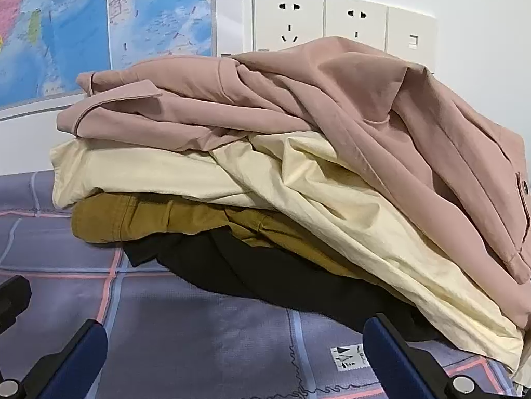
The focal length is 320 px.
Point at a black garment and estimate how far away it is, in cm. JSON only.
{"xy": [212, 258], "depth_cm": 28.1}
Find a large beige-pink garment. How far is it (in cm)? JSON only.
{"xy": [452, 169], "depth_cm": 19.2}
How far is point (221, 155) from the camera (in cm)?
26.6
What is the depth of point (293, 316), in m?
0.26
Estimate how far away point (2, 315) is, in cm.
12.1
